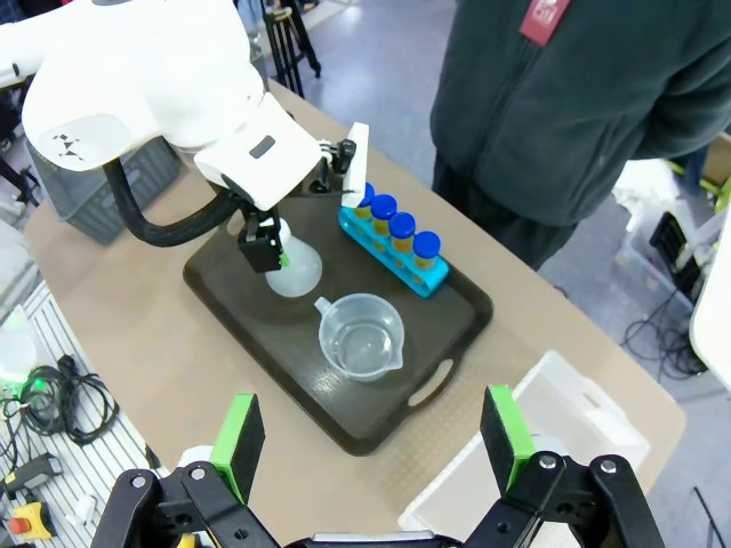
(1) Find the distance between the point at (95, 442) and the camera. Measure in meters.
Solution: about 0.659 meters
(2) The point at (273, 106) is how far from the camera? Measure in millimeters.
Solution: about 289 millimeters
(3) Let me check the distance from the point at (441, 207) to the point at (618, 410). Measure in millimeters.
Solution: about 401 millimeters
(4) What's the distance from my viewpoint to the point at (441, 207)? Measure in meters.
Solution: about 0.643 meters
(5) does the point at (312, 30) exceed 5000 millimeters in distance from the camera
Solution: no
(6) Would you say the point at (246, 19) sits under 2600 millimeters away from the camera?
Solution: yes
